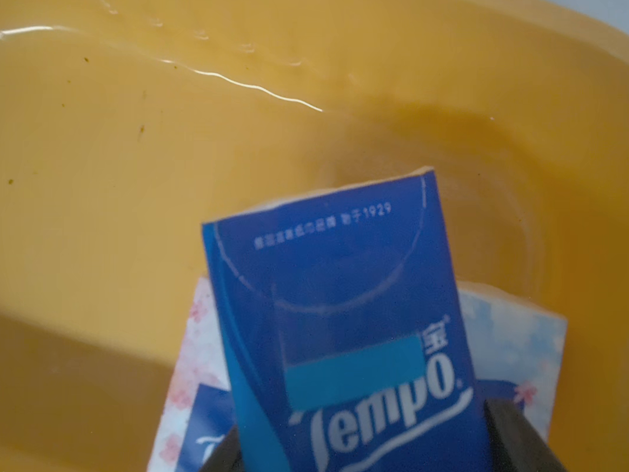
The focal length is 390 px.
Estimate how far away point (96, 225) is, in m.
0.14
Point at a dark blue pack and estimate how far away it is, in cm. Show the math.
Position in the image: (358, 405)
Opposite edges: (232, 389), (467, 347)
Size in pixels = sqrt((467 - 232)^2 + (389 - 347)^2) = 239 px
Actual size ≈ 4.5 cm
Depth = focal length * actual size / size in pixels = 390 * 4.5 / 239 = 7.3 cm
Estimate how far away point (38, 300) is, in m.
0.14
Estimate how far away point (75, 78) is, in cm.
14.4
